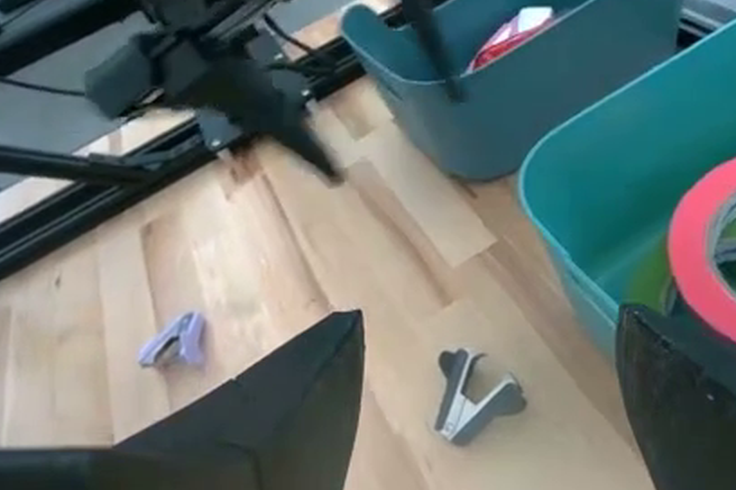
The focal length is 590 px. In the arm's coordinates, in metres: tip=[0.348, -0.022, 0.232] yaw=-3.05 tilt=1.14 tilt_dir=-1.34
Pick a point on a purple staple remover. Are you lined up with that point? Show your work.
Purple staple remover: pixel (179, 339)
Spot straight below the gripper: below the image
Error right in the image ≈ -0.294 m
Error up in the image ≈ 0.189 m
Image right, in the arm's axes = (cos(yaw), sin(yaw)) = (cos(-3.05), sin(-3.05)) = (-0.996, -0.091)
Image up, in the arm's axes = (-sin(yaw), cos(yaw)) = (0.091, -0.996)
Move = error right × image right + error up × image up = -0.294 × (-0.996, -0.091) + 0.189 × (0.091, -0.996) = (0.310, -0.161) m
Target = tip + move = (0.348, -0.022) + (0.310, -0.161) = (0.658, -0.183) m
Distance to move = √(0.310² + (-0.161)²) = 0.349 m
Lined up (within 0.02 m)? 0.349 ≥ 0.02, so no
